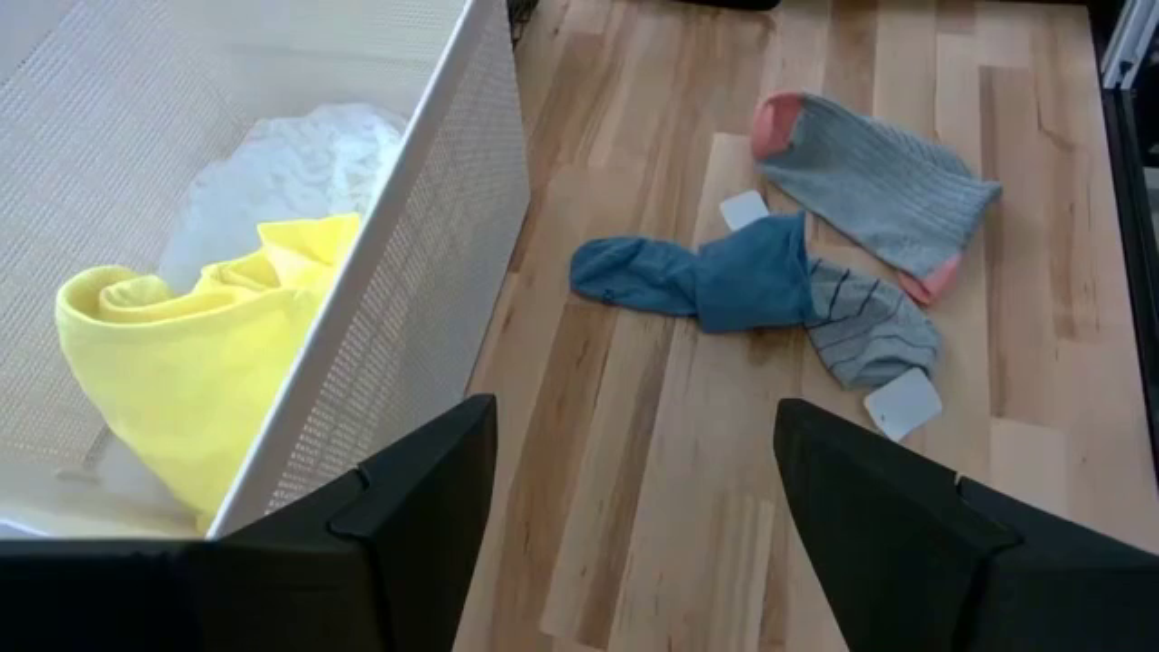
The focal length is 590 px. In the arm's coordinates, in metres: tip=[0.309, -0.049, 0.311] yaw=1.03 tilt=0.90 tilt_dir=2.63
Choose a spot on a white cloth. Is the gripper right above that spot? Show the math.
White cloth: pixel (308, 169)
Going straight down, the gripper lands at: (622, 612)
Offset right in the image ≈ -0.219 m
Offset up in the image ≈ 0.283 m
Image right, in the arm's axes = (cos(yaw), sin(yaw)) = (cos(1.03), sin(1.03)) = (0.515, 0.857)
Image up, in the arm's axes = (-sin(yaw), cos(yaw)) = (-0.857, 0.515)
Move = offset right · image right + offset up · image up = -0.219 · (0.515, 0.857) + 0.283 · (-0.857, 0.515) = (-0.355, -0.042) m
Goal = tip + move = (0.309, -0.049) + (-0.355, -0.042) = (-0.046, -0.091) m
Length of the move = √((-0.355)² + (-0.042)²) = 0.357 m
Lined up (within 0.02 m)? 0.357 ≥ 0.02, so no
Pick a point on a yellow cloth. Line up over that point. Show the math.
Yellow cloth: pixel (178, 359)
Going straight down, the gripper lands at: (622, 612)
Offset right in the image ≈ -0.220 m
Offset up in the image ≈ 0.101 m
Image right, in the arm's axes = (cos(yaw), sin(yaw)) = (cos(1.03), sin(1.03)) = (0.515, 0.857)
Image up, in the arm's axes = (-sin(yaw), cos(yaw)) = (-0.857, 0.515)
Move = offset right · image right + offset up · image up = -0.220 · (0.515, 0.857) + 0.101 · (-0.857, 0.515) = (-0.200, -0.137) m
Goal = tip + move = (0.309, -0.049) + (-0.200, -0.137) = (0.109, -0.186) m
Length of the move = √((-0.200)² + (-0.137)²) = 0.242 m
Lined up before moving (within 0.02 m)? 0.242 ≥ 0.02, so no
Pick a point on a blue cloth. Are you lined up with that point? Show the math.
Blue cloth: pixel (737, 283)
Going straight down, the gripper lands at: (622, 612)
Offset right in the image ≈ 0.090 m
Offset up in the image ≈ 0.208 m
Image right, in the arm's axes = (cos(yaw), sin(yaw)) = (cos(1.03), sin(1.03)) = (0.515, 0.857)
Image up, in the arm's axes = (-sin(yaw), cos(yaw)) = (-0.857, 0.515)
Move = offset right · image right + offset up · image up = 0.090 · (0.515, 0.857) + 0.208 · (-0.857, 0.515) = (-0.132, 0.184) m
Goal = tip + move = (0.309, -0.049) + (-0.132, 0.184) = (0.177, 0.135) m
Length of the move = √((-0.132)² + 0.184²) = 0.226 m
Lined up (within 0.02 m)? 0.226 ≥ 0.02, so no
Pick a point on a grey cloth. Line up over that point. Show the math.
Grey cloth: pixel (875, 337)
Going straight down, the gripper lands at: (622, 612)
Offset right in the image ≈ 0.183 m
Offset up in the image ≈ 0.168 m
Image right, in the arm's axes = (cos(yaw), sin(yaw)) = (cos(1.03), sin(1.03)) = (0.515, 0.857)
Image up, in the arm's axes = (-sin(yaw), cos(yaw)) = (-0.857, 0.515)
Move = offset right · image right + offset up · image up = 0.183 · (0.515, 0.857) + 0.168 · (-0.857, 0.515) = (-0.050, 0.243) m
Goal = tip + move = (0.309, -0.049) + (-0.050, 0.243) = (0.259, 0.194) m
Length of the move = √((-0.050)² + 0.243²) = 0.248 m
Lined up before moving (within 0.02 m)? 0.248 ≥ 0.02, so no
